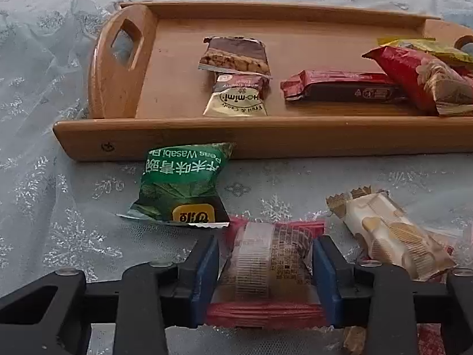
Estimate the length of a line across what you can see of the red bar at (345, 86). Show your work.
Actual size ≈ 8.9 cm
Edge pixels: (280, 86), (399, 87)
Size in the image = √((399 - 280)² + (87 - 86)²) = 119 px
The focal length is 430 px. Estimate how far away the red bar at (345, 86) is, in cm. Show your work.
Depth = focal length · actual size / size in the image = 430 · 8.9 / 119 = 32.2 cm
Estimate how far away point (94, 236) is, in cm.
18.3
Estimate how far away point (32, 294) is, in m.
0.080
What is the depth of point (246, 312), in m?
0.134
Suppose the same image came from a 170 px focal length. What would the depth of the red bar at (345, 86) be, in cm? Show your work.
Depth = focal length · actual size / size in the image = 170 · 8.9 / 119 = 12.7 cm
